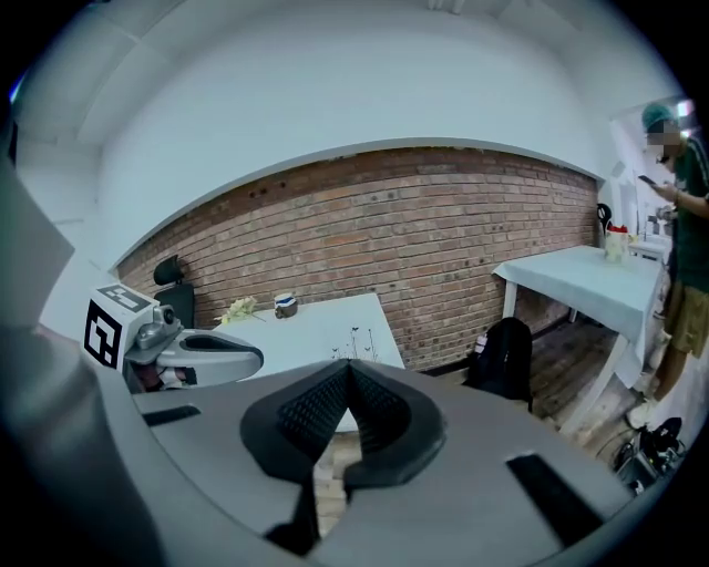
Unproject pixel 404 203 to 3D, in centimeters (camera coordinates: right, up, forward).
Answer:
(26.0, 38.2, 78.2)

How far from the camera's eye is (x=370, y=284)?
0.886 m

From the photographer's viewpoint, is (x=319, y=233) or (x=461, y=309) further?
(x=461, y=309)

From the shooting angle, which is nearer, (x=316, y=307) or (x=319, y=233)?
(x=316, y=307)

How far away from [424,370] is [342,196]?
120.7 cm

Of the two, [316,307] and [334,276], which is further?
[334,276]

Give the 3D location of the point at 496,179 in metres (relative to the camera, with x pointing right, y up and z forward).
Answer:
(0.840, 0.581, 0.715)

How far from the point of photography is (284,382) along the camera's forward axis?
0.072 metres

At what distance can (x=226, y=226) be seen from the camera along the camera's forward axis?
829mm

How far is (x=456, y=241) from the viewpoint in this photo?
0.816 metres

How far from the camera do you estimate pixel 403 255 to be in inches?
33.25

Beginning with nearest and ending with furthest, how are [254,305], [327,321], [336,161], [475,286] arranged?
1. [327,321]
2. [336,161]
3. [254,305]
4. [475,286]

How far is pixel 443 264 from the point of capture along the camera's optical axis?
849 millimetres

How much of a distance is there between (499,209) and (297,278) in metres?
1.235

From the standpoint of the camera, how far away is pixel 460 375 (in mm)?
973

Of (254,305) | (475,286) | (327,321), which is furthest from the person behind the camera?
(475,286)

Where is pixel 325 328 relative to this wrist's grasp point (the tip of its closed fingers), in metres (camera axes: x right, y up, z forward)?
(-0.087, -0.113, 0.442)

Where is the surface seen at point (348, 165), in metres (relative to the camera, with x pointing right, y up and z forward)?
(-0.023, 0.567, 0.744)

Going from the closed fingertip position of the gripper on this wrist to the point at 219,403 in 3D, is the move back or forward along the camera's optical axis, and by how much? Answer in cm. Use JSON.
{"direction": "back", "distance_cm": 6.3}

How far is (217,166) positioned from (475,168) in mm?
1381

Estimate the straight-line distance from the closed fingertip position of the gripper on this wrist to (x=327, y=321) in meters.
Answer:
0.505

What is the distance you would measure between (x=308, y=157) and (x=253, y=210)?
42.0cm

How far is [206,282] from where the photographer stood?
0.919 metres

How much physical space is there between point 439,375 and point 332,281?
100.2cm

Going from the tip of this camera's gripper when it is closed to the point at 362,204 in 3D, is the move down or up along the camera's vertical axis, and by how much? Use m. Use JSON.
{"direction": "up", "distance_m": 0.425}

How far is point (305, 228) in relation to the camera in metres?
0.828

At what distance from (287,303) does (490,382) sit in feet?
4.083
